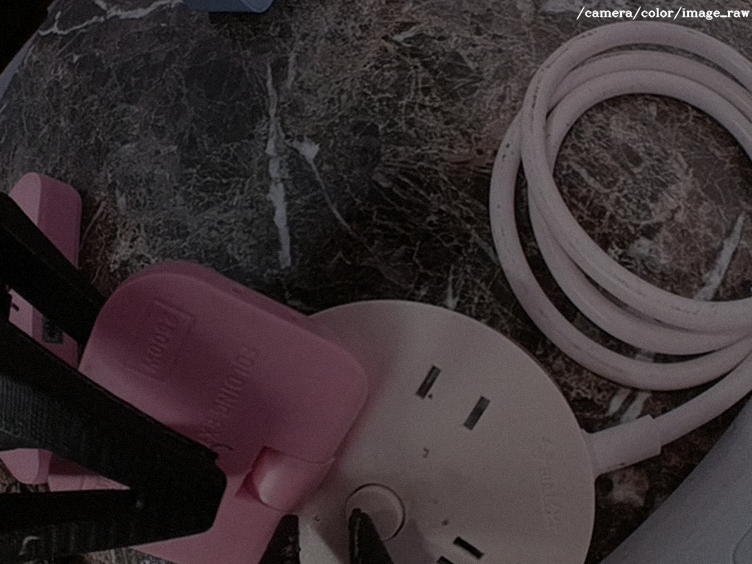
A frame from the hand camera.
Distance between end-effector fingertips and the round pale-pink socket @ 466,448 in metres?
approx 0.037 m
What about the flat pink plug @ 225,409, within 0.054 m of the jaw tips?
Yes.
